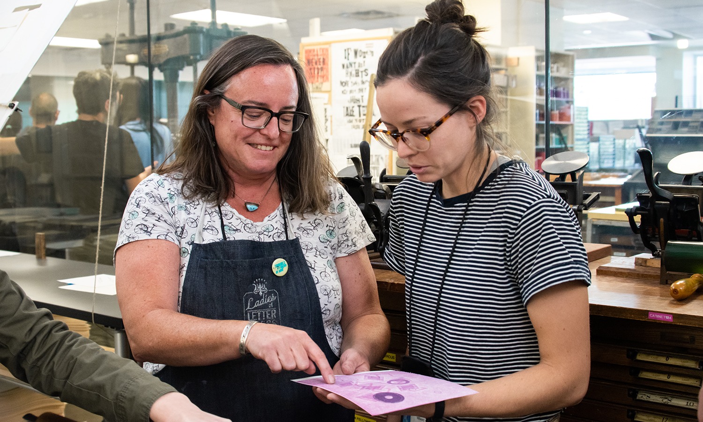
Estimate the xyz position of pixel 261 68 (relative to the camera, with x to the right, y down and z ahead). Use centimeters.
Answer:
(-22, -35, 160)

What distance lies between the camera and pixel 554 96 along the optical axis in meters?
5.89

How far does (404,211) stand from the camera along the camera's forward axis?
1581mm

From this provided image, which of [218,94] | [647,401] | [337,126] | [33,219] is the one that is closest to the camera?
[218,94]

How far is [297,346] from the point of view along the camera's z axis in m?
1.35

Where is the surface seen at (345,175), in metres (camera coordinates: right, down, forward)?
(-0.03, -0.15, 2.75)

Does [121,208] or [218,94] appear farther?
[121,208]

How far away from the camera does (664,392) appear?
6.79 feet

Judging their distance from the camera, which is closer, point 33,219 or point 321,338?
point 321,338

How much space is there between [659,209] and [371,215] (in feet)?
3.47

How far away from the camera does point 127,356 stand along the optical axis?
93.1 inches

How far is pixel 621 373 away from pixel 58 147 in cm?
370

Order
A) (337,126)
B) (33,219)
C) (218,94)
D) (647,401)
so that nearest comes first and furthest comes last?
(218,94) → (647,401) → (33,219) → (337,126)

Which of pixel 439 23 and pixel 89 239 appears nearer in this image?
pixel 439 23

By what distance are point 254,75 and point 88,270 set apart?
205cm

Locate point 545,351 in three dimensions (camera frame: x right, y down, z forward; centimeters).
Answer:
(37, 27, 125)

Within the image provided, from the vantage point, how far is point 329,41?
6133 mm

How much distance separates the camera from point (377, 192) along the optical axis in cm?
276

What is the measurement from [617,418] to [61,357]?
172 cm

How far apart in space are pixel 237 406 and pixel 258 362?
4.5 inches

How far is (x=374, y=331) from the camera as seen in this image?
64.8 inches

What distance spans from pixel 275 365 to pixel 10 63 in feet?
6.22

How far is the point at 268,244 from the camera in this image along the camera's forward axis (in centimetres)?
162
